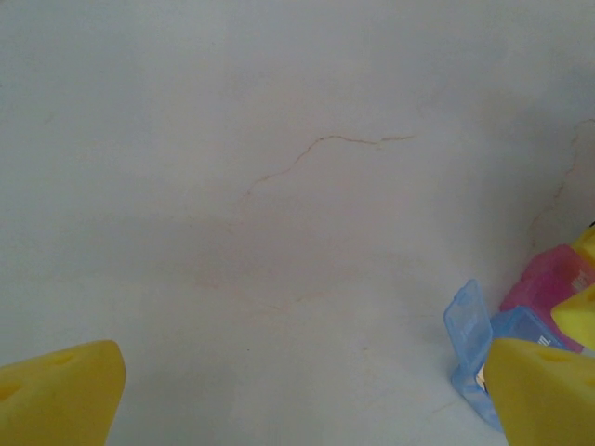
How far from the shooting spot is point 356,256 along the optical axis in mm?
208

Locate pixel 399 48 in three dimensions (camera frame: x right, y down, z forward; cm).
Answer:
(8.1, -13.9, 29.1)

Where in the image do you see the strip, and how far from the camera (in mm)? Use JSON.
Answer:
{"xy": [534, 296], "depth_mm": 200}

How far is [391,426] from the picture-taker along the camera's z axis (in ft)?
0.576

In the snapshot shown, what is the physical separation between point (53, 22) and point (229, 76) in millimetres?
109

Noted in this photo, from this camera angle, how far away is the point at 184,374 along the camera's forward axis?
0.163 meters

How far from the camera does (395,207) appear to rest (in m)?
0.228

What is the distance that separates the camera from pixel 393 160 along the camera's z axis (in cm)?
24.3

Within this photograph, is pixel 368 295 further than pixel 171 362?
Yes

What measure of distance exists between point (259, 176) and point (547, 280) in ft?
0.570

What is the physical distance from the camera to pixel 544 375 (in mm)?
75

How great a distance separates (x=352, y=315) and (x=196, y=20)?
0.721ft

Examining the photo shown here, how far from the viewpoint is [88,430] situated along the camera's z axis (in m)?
0.083

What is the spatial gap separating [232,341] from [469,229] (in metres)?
0.164

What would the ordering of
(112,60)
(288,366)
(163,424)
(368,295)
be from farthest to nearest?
1. (112,60)
2. (368,295)
3. (288,366)
4. (163,424)

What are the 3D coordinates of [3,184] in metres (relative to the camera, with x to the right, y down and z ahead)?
(-0.143, -0.019, 0.176)

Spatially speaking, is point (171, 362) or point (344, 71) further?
point (344, 71)

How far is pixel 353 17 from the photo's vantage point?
293 millimetres
